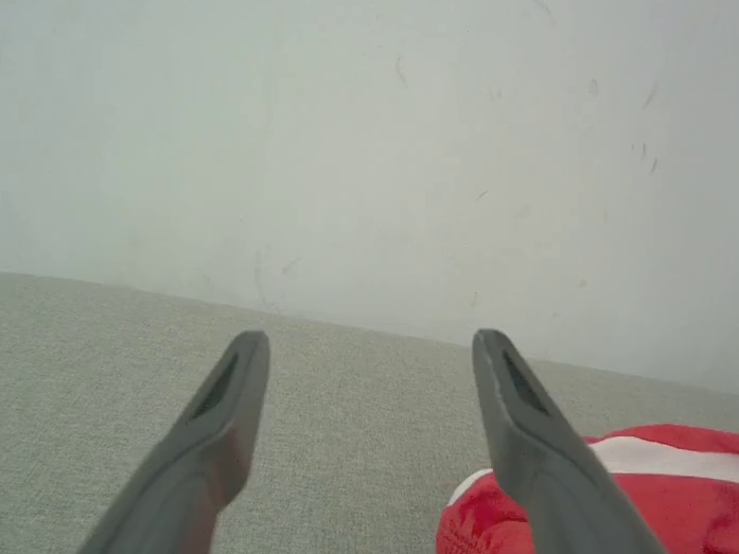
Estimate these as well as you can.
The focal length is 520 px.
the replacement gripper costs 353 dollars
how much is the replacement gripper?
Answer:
353 dollars
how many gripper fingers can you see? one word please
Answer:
two
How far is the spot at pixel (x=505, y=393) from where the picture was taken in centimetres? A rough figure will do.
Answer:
9 cm.
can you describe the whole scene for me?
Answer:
the gripper is pointing over a plain grey surface with a pale, scuffed wall behind it. a piece of red and white fabric sits in the bottom right, partly hidden by one of the gripper's fingers.
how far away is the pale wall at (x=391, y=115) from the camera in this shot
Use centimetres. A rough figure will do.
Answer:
56 cm.
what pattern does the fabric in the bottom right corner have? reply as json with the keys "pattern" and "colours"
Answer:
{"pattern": "striped", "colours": ["red", "white"]}
